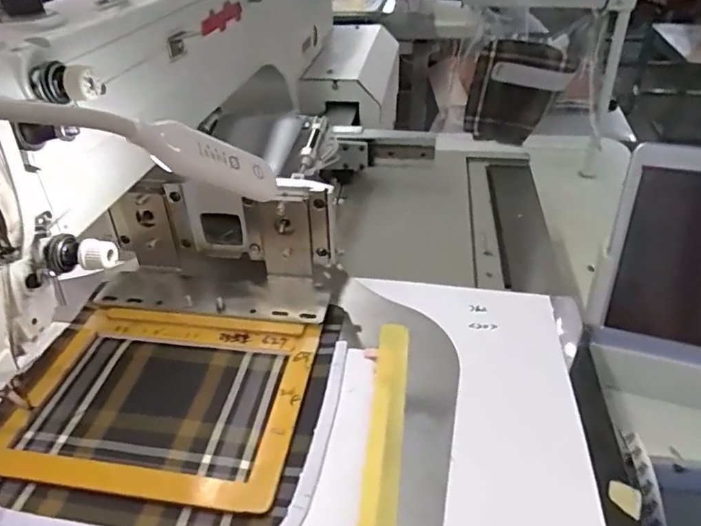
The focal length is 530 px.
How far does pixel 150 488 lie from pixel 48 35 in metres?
0.30

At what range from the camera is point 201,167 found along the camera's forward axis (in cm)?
27.7

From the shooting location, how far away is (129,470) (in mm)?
362

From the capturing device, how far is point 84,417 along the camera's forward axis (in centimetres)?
39.7

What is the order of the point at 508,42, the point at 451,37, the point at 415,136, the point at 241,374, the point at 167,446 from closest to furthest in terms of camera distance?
the point at 167,446 → the point at 241,374 → the point at 415,136 → the point at 508,42 → the point at 451,37

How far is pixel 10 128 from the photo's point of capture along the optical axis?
0.27 m

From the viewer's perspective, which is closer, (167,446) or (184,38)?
(167,446)

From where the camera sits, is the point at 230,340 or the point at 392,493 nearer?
the point at 392,493

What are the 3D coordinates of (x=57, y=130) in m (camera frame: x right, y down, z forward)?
(-0.157, -0.071, 0.279)

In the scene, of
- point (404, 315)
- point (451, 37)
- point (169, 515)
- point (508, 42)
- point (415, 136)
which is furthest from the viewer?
point (451, 37)

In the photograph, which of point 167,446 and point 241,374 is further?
point 241,374

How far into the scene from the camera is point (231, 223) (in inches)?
20.18

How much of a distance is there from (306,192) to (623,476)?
313 mm

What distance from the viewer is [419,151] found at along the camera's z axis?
66.0cm

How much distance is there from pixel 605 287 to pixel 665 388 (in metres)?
0.12

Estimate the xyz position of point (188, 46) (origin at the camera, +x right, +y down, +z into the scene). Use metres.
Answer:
(-0.144, -0.193, 0.465)

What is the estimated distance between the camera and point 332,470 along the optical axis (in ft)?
1.18

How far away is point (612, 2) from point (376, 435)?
0.73 metres

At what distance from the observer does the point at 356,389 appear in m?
0.42

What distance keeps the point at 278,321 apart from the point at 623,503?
28.2cm

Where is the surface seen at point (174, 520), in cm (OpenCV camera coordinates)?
(-11.1, 16.2, 33.5)

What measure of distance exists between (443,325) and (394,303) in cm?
5.1

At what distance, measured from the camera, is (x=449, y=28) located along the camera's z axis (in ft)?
6.15
